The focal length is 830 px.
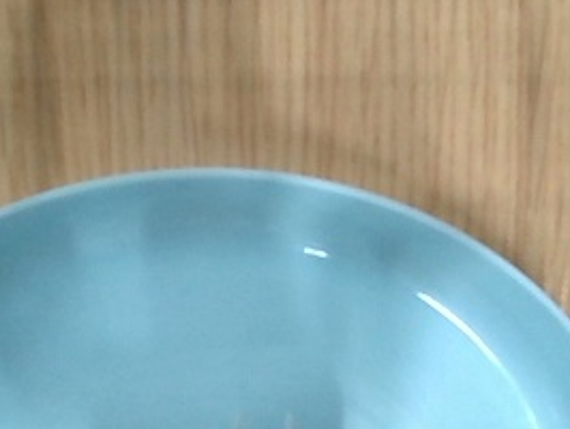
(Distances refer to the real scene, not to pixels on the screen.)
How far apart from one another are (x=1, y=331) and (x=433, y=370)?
8.3cm

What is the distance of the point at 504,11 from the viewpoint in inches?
6.43

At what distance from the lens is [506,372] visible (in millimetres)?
163

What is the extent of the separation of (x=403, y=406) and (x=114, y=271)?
6.3cm

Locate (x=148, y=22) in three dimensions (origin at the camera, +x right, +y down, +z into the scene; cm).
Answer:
(-2.5, -3.5, 15.7)

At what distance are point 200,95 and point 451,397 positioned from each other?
7.7 cm

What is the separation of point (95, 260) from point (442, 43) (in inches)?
3.06

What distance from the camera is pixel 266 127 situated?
6.36 inches

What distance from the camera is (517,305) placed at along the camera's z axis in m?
0.15

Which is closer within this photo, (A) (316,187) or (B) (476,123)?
(A) (316,187)

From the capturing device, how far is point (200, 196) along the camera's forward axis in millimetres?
142

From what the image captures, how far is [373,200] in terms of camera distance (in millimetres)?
143

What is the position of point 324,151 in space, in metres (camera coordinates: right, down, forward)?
(0.008, -0.012, 0.164)

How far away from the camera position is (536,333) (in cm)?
15.5

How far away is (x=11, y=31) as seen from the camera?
15.5 cm

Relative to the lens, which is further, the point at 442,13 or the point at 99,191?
the point at 442,13

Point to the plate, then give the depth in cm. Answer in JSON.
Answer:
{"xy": [48, 393], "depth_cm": 16.0}
